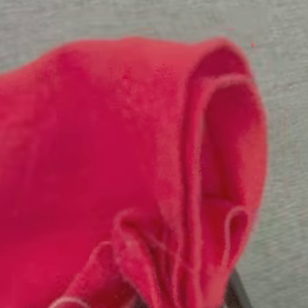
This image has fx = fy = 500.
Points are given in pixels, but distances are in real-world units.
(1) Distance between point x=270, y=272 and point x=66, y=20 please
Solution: Approximately 0.122 m.
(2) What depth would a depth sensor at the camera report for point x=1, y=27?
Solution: Approximately 0.192 m.
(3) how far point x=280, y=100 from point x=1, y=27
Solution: Approximately 0.110 m.
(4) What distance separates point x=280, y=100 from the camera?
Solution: Approximately 0.198 m.
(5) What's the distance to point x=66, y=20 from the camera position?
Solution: Approximately 0.197 m.
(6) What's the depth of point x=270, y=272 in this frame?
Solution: Approximately 0.174 m.
